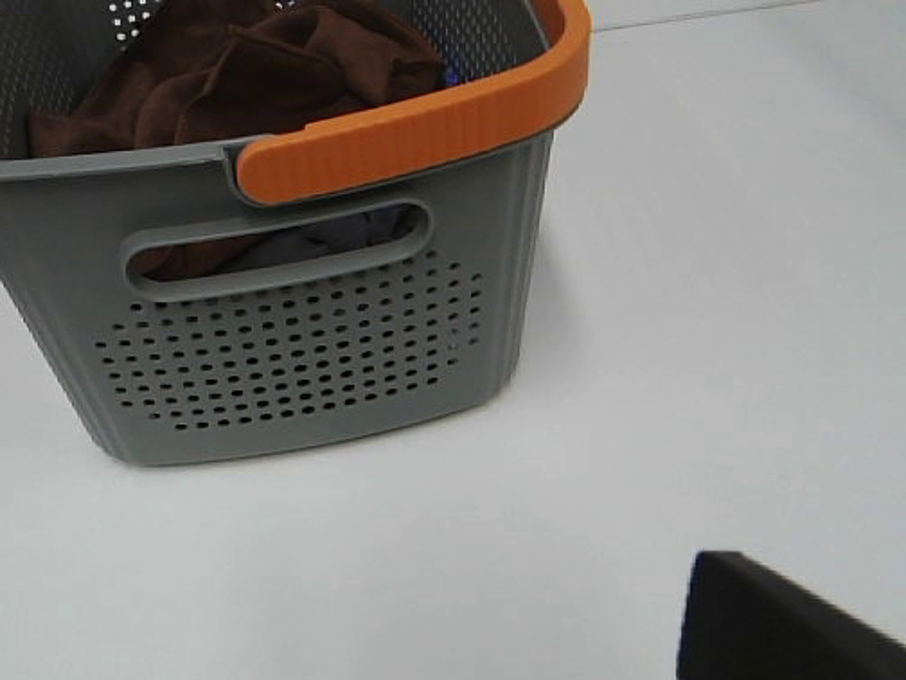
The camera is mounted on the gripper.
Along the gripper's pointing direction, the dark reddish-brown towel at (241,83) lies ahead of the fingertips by 15.9 in.
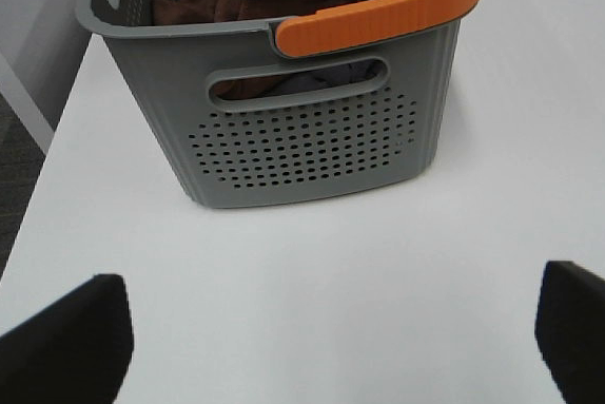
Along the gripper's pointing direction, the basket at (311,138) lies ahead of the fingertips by 10.5 in.
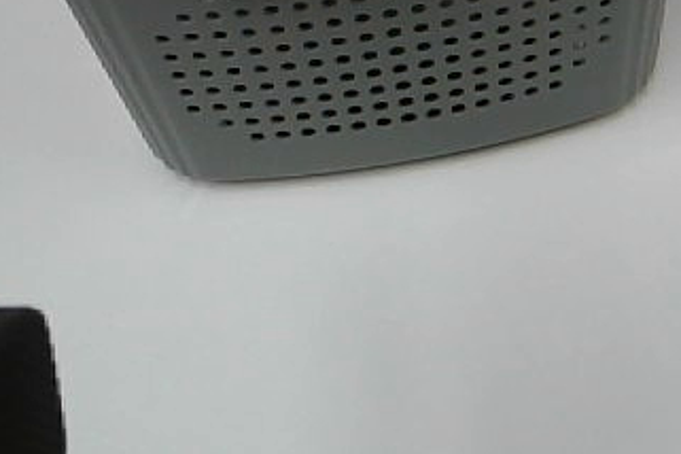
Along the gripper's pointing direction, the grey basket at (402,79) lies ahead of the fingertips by 10.9 in.
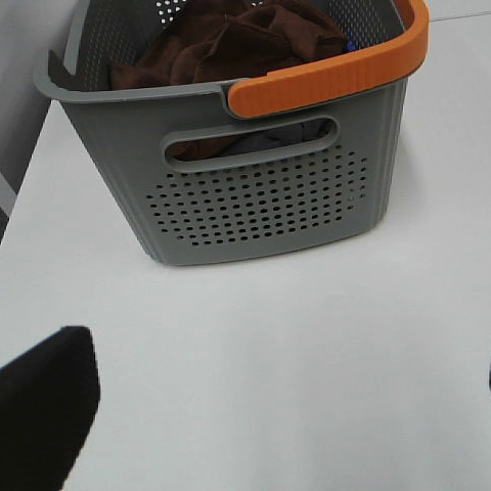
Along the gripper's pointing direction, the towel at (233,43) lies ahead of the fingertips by 15.9 in.
